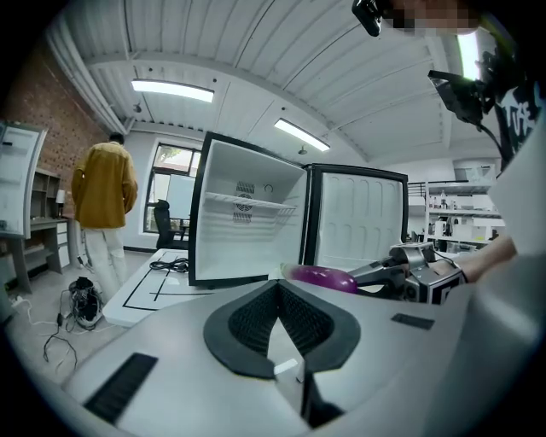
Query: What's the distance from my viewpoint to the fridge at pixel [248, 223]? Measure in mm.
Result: About 620 millimeters from the camera.
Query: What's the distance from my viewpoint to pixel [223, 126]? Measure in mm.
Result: About 2365 millimeters from the camera.
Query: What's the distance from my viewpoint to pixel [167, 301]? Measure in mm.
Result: About 252 millimeters from the camera.
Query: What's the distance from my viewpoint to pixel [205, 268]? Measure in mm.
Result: About 378 millimeters from the camera.
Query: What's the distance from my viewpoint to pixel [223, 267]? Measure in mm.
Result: About 423 millimeters from the camera.
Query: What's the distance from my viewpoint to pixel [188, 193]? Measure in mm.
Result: About 2509 millimeters from the camera.
